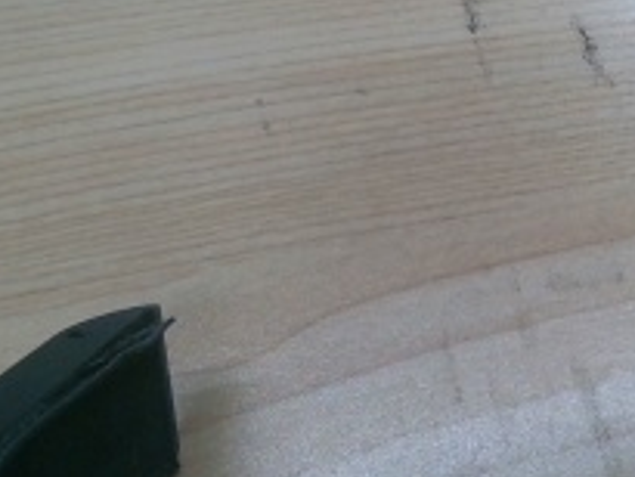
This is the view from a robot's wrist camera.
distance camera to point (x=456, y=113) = 13 cm.
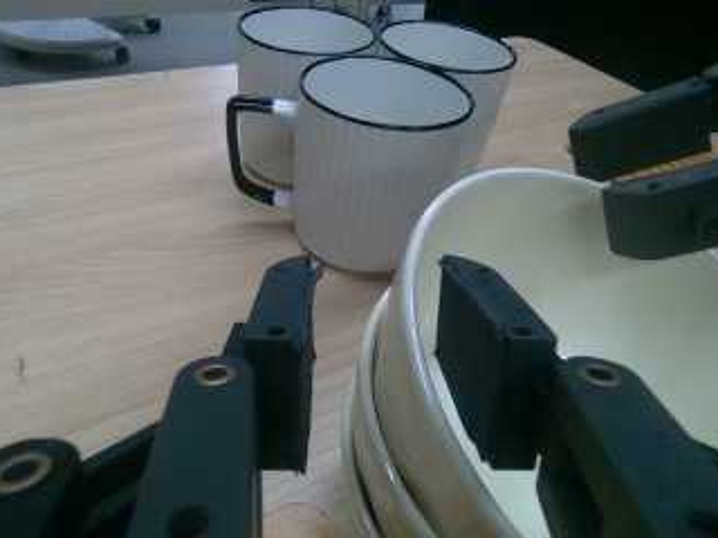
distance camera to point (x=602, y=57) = 130 cm.
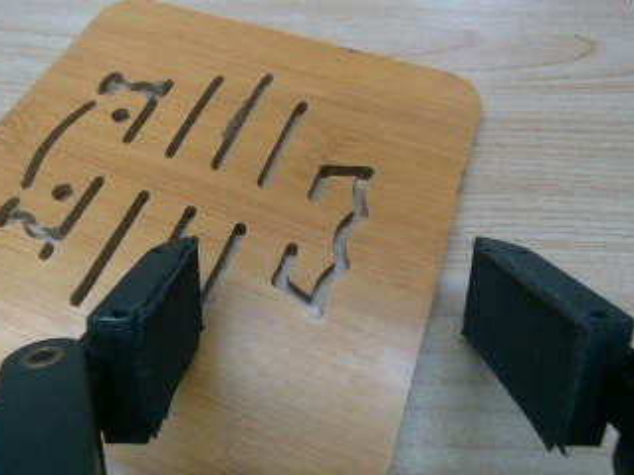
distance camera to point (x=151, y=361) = 6 cm.
